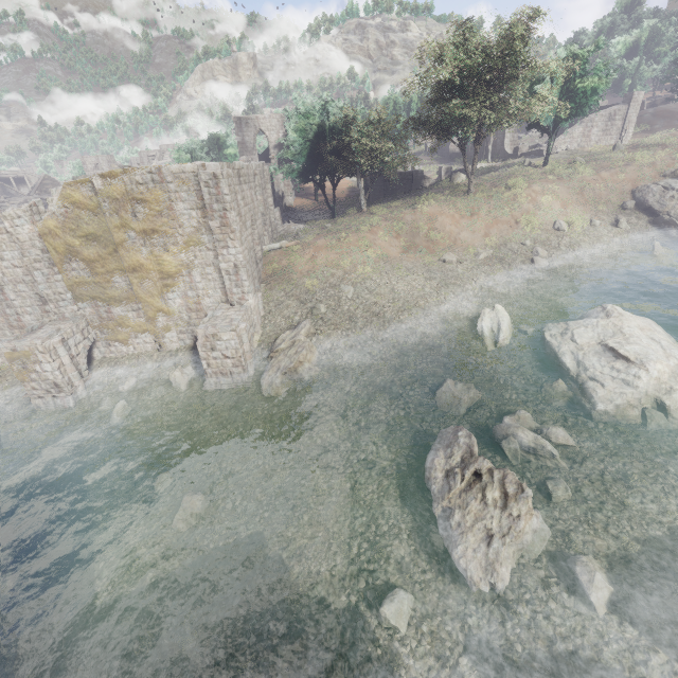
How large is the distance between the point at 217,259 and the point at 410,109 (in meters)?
74.5

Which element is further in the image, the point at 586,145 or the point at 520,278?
the point at 586,145

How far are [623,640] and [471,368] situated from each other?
1028cm

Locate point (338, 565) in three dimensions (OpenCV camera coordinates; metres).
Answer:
(-0.02, 6.47, 9.70)

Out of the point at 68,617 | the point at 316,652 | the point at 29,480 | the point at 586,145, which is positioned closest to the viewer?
the point at 316,652

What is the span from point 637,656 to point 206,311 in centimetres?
2028

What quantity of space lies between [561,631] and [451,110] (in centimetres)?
3003

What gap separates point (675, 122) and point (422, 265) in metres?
44.3

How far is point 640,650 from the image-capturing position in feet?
23.6

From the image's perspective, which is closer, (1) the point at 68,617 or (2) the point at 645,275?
(1) the point at 68,617

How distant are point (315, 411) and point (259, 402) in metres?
2.93

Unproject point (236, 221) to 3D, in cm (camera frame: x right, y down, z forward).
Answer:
(-522, -598, 1731)

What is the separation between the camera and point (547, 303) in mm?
20719

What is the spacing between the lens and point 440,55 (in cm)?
2477

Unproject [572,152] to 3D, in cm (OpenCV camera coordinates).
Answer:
(2679, -2144, 3888)

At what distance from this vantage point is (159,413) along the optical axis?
54.3ft

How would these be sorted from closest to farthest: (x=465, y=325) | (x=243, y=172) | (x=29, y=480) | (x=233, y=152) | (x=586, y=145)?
1. (x=29, y=480)
2. (x=465, y=325)
3. (x=243, y=172)
4. (x=586, y=145)
5. (x=233, y=152)

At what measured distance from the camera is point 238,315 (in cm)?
1719

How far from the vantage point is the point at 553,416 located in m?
13.4

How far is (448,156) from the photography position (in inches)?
2418

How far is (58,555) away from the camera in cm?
1151

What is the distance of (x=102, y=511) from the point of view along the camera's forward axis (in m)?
12.7
